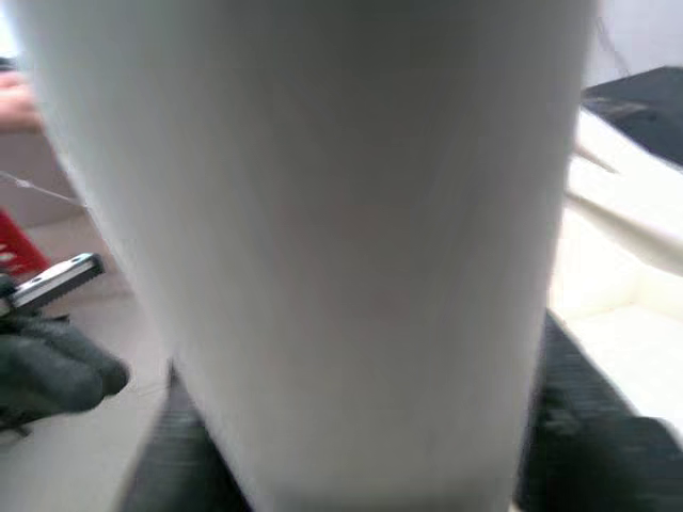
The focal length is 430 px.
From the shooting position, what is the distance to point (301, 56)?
3.8 centimetres

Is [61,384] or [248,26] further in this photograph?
[61,384]

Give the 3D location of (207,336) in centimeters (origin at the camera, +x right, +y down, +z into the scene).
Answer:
(-1.7, 1.1, 5.6)

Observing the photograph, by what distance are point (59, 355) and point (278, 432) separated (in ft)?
0.601

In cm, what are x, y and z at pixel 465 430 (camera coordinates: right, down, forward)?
(1.8, 2.5, 6.1)

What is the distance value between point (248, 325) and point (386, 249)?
0.75 inches

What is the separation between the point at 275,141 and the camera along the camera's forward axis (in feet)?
0.134

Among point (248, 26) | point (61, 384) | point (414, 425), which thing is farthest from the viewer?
point (61, 384)

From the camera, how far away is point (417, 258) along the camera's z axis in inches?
1.85

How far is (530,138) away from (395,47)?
18mm

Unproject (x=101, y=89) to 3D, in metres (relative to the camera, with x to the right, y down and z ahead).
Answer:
(-0.023, -0.016, 0.042)

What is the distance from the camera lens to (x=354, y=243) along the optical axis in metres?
0.045

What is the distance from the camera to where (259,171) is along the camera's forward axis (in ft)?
0.139

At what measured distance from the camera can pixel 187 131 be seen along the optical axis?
0.041 meters

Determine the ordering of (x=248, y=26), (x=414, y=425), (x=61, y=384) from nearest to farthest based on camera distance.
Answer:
(x=248, y=26) → (x=414, y=425) → (x=61, y=384)

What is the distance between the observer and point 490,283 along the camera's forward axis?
2.03 inches

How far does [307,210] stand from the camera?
4.4 centimetres

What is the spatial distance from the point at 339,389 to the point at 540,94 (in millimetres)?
40

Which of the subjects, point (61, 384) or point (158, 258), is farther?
point (61, 384)

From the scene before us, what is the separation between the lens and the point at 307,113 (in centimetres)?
4.0

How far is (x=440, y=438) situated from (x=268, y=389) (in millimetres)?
25

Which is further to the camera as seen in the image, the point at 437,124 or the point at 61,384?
the point at 61,384
